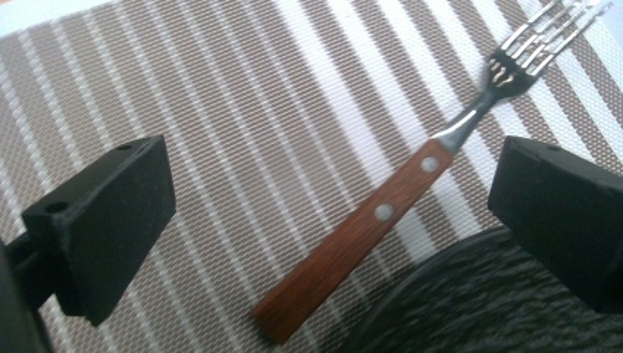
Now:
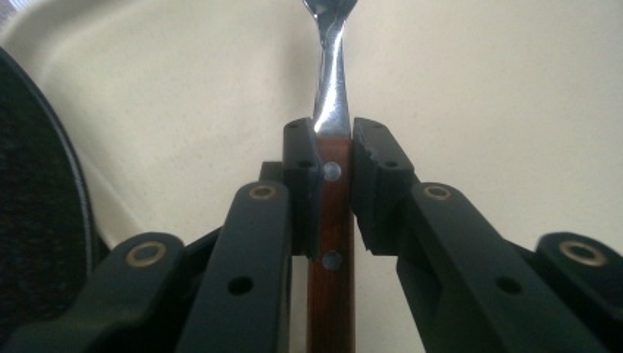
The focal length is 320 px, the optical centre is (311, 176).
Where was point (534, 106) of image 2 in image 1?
out of view
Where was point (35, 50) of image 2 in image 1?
out of view
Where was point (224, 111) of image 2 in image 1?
out of view
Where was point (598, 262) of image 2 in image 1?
on the gripper
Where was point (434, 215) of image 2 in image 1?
on the gripper
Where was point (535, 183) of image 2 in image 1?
out of view
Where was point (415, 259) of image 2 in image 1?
on the gripper
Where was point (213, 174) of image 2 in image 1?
out of view
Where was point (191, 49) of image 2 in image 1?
out of view
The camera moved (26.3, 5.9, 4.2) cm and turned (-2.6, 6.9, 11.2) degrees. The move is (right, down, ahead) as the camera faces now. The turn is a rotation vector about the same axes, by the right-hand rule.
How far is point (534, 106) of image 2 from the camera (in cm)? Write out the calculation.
Same point in image 1: out of view, so can't triangulate
Depth ≈ 16.3 cm
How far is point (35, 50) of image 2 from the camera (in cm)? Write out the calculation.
Same point in image 1: out of view, so can't triangulate
Depth ≈ 11.8 cm
